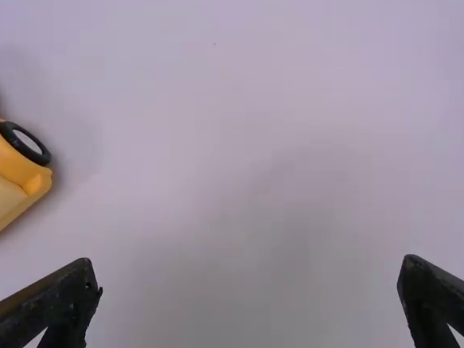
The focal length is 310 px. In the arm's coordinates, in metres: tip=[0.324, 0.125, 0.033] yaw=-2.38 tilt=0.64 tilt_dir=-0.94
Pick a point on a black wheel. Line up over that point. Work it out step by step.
Black wheel: at (22, 143)
Where the gripper would land: (236, 250)
Error right in the picture ~ -0.097 m
Error up in the picture ~ 0.050 m
Picture right, in the arm's axes = (cos(yaw), sin(yaw)) = (cos(-2.38), sin(-2.38)) = (-0.724, -0.690)
Picture up, in the arm's axes = (-sin(yaw), cos(yaw)) = (0.690, -0.724)
Move = error right * picture right + error up * picture up = -0.097 * (-0.724, -0.690) + 0.050 * (0.690, -0.724) = (0.105, 0.031) m
Goal = tip + move = (0.324, 0.125) + (0.105, 0.031) = (0.429, 0.156) m
Length of the move = sqrt(0.105**2 + 0.031**2) = 0.109 m
Lined up already (within 0.02 m)? 0.109 >= 0.02, so no
